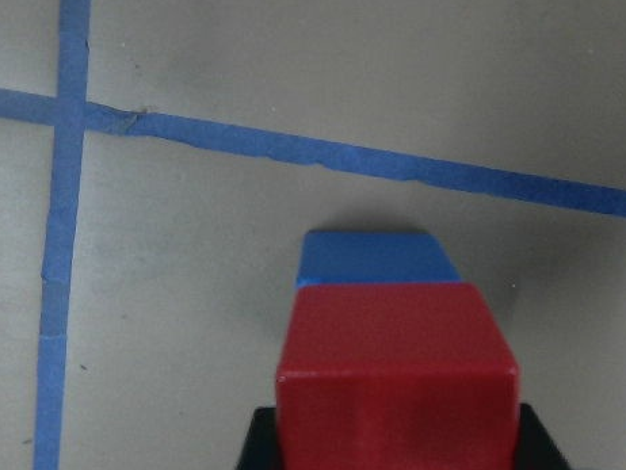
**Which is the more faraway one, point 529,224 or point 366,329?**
Point 529,224

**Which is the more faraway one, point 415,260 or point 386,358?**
Point 415,260

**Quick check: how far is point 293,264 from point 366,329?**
Approximately 9.4 centimeters

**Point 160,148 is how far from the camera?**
Approximately 22.3 centimeters

